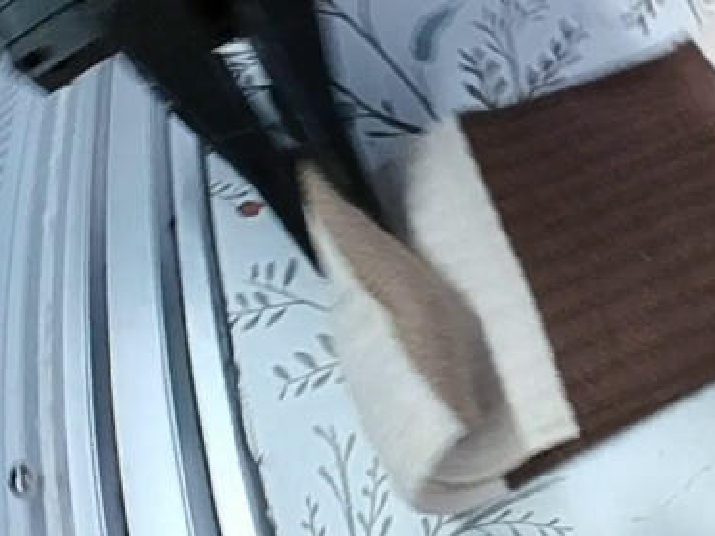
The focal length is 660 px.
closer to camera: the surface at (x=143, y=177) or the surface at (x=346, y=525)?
The surface at (x=346, y=525)

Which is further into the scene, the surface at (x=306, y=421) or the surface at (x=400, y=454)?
The surface at (x=306, y=421)

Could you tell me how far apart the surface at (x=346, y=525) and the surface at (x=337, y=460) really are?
1.5cm

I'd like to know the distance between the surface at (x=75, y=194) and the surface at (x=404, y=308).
15.6cm

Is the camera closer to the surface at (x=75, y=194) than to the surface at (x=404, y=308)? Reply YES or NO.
NO

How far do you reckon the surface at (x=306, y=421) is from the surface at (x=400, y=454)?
3.9cm

